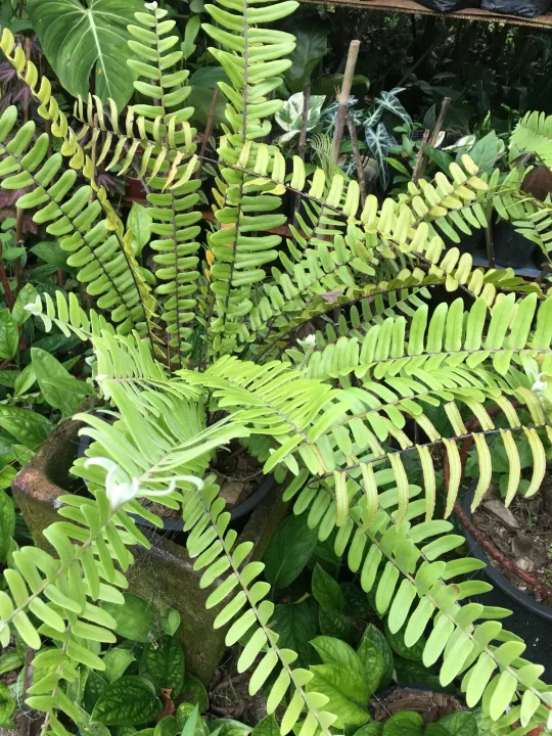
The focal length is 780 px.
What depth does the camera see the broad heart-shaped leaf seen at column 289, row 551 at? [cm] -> 96.1 cm
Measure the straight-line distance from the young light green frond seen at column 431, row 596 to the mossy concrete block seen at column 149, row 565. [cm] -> 33.5 cm
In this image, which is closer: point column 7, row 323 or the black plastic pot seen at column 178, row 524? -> the black plastic pot seen at column 178, row 524
